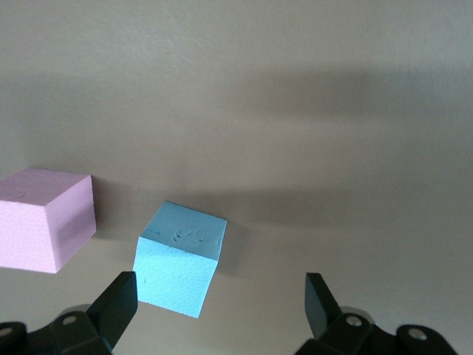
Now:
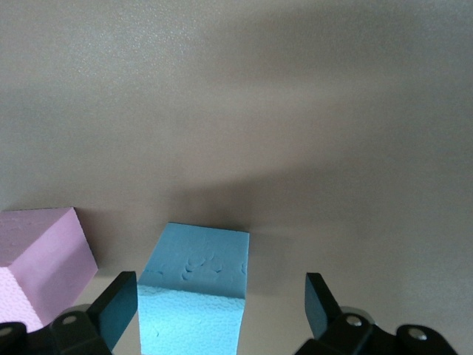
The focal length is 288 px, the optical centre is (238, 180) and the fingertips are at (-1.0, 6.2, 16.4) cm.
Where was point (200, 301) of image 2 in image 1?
[184, 258]
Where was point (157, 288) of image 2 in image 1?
[154, 242]
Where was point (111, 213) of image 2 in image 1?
[120, 185]
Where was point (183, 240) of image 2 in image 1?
[176, 215]
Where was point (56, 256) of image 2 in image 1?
[72, 209]
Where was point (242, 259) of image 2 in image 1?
[219, 236]
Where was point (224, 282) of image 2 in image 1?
[203, 248]
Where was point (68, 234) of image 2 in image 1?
[83, 195]
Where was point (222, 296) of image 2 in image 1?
[201, 256]
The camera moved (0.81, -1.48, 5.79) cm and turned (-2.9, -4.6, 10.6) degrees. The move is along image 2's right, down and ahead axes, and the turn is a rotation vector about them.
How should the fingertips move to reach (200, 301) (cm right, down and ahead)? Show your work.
Match in image 1: (184, 258)
Lens distortion: small
With the camera's turn undone = (184, 258) rotated by (2.9, 4.6, -10.6) degrees = (222, 248)
Shift in y = 248 - 301 = -53 px
Pixels from centre = 248 - 180 = 68 px
Depth = (focal length * move down - pixels from centre * move ahead) / shift = (288 * (-1.48) - 68 * 5.79) / (-53) = (-426.24 - 393.72) / (-53) = -819.96 / (-53) = 15.5 cm
Right of the camera = (x - centre x) * depth / focal length = (200 - 238) * 15.5 / 288 = -2.0 cm
Down from the camera = (y - centre y) * depth / focal length = (301 - 180) * 15.5 / 288 = 6.5 cm
From the fingertips = (right, down, depth) - fingertips = (-2.0, 6.5, 15.5) - (-1.0, 6.2, 16.4) = (-1.0, 0.3, -0.9) cm
Would closing now pinch that exact spot? yes
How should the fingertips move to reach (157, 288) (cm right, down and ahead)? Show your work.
Match in image 1: (154, 242)
Lens distortion: small
With the camera's turn undone = (154, 242) rotated by (2.9, 4.6, -10.6) degrees = (190, 238)
Shift in y = 238 - 288 = -50 px
Pixels from centre = 238 - 180 = 58 px
Depth = (focal length * move down - pixels from centre * move ahead) / shift = (288 * (-1.48) - 58 * 5.79) / (-50) = (-426.24 - 335.82) / (-50) = -762.06 / (-50) = 15.2 cm
Right of the camera = (x - centre x) * depth / focal length = (157 - 238) * 15.2 / 288 = -4.3 cm
Down from the camera = (y - centre y) * depth / focal length = (288 - 180) * 15.2 / 288 = 5.7 cm
From the fingertips = (right, down, depth) - fingertips = (-4.3, 5.7, 15.2) - (-1.0, 6.2, 16.4) = (-3.3, -0.5, -1.2) cm
Would closing now pinch that exact spot? maybe
